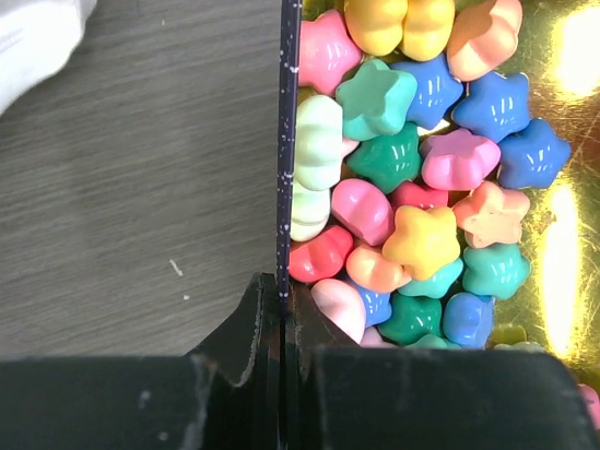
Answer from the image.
point (161,9) z-depth (inches) ... 10
point (548,302) or point (489,368) farther away ... point (548,302)
estimated depth of point (473,145) (inches) ... 6
point (164,22)–point (473,145) distance (inches) ... 8
point (349,87) camera range (inches) ... 6
viewer distance to point (164,22) (inches) ... 10
